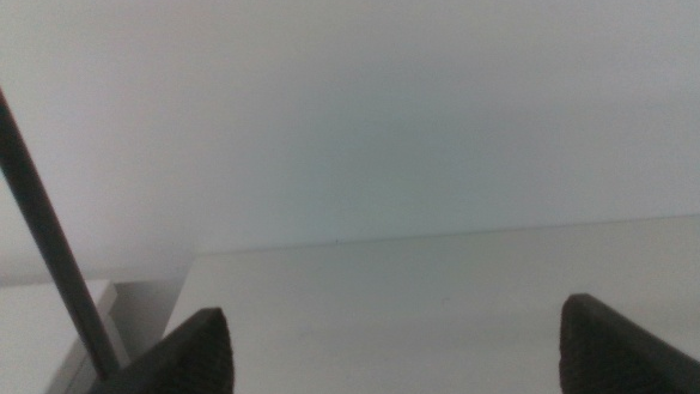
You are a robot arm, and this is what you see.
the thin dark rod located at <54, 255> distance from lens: 39.7 cm
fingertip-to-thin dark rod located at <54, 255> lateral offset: left 24.3 cm
